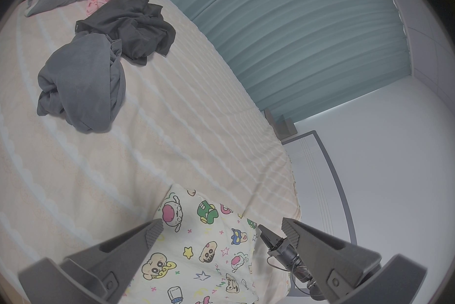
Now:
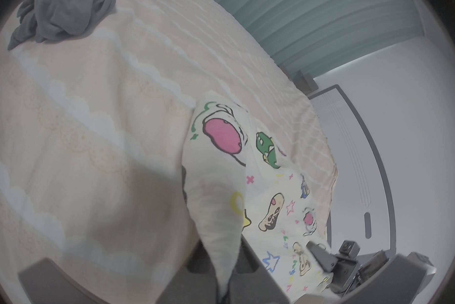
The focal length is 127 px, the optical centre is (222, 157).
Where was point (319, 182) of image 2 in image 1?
[277, 224]
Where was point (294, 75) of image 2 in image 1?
[277, 119]
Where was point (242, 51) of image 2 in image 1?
[223, 114]
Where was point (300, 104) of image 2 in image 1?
[272, 153]
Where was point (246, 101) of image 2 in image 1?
[211, 170]
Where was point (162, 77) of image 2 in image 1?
[156, 168]
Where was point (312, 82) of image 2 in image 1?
[292, 126]
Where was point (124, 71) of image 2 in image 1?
[135, 167]
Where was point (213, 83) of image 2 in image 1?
[187, 164]
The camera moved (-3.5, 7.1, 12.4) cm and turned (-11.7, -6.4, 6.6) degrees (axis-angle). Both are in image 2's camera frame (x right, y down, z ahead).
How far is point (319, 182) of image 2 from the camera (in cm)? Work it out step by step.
Same point in image 1: (277, 224)
Lens distortion: too large to triangulate
Depth ≈ 43.1 cm
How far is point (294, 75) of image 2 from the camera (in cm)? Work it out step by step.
Same point in image 1: (277, 119)
Lens distortion: too large to triangulate
Depth ≈ 127.9 cm
